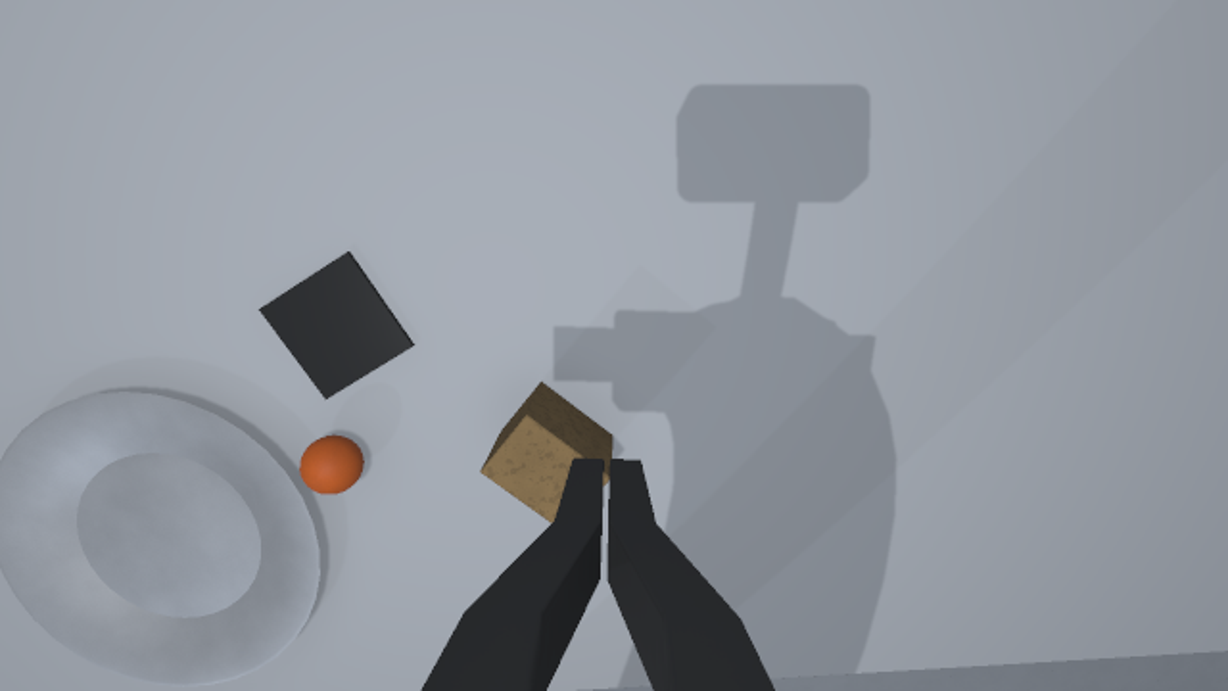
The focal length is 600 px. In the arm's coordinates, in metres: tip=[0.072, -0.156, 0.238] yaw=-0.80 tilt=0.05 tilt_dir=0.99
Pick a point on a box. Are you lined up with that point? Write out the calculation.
Box: at (545, 450)
Going straight down, the gripper lands at: (615, 310)
Error right in the picture ~ -0.037 m
Error up in the picture ~ -0.073 m
Picture right, in the arm's axes = (cos(yaw), sin(yaw)) = (cos(-0.80), sin(-0.80)) = (0.697, -0.717)
Picture up, in the arm's axes = (-sin(yaw), cos(yaw)) = (0.717, 0.697)
Move = error right * picture right + error up * picture up = -0.037 * (0.697, -0.717) + (-0.073) * (0.717, 0.697) = (-0.078, -0.024) m
Goal = tip + move = (0.072, -0.156) + (-0.078, -0.024) = (-0.006, -0.180) m
Length of the move = sqrt((-0.078)**2 + (-0.024)**2) = 0.082 m
Lined up (within 0.02 m)? 0.082 >= 0.02, so no
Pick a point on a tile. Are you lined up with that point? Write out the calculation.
Tile: at (336, 325)
Going straight down, the gripper lands at: (615, 310)
Error right in the picture ~ -0.186 m
Error up in the picture ~ -0.016 m
Picture right, in the arm's axes = (cos(yaw), sin(yaw)) = (cos(-0.80), sin(-0.80)) = (0.697, -0.717)
Picture up, in the arm's axes = (-sin(yaw), cos(yaw)) = (0.717, 0.697)
Move = error right * picture right + error up * picture up = -0.186 * (0.697, -0.717) + (-0.016) * (0.717, 0.697) = (-0.141, 0.122) m
Goal = tip + move = (0.072, -0.156) + (-0.141, 0.122) = (-0.069, -0.034) m
Length of the move = sqrt((-0.141)**2 + 0.122**2) = 0.186 m
Lined up (within 0.02 m)? 0.186 >= 0.02, so no
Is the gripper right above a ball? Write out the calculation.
Ball: at (330, 465)
Going straight down, the gripper lands at: (615, 310)
Error right in the picture ~ -0.182 m
Error up in the picture ~ -0.102 m
Picture right, in the arm's axes = (cos(yaw), sin(yaw)) = (cos(-0.80), sin(-0.80)) = (0.697, -0.717)
Picture up, in the arm's axes = (-sin(yaw), cos(yaw)) = (0.717, 0.697)
Move = error right * picture right + error up * picture up = -0.182 * (0.697, -0.717) + (-0.102) * (0.717, 0.697) = (-0.200, 0.059) m
Goal = tip + move = (0.072, -0.156) + (-0.200, 0.059) = (-0.128, -0.097) m
Length of the move = sqrt((-0.200)**2 + 0.059**2) = 0.209 m
Lined up (within 0.02 m)? 0.209 >= 0.02, so no
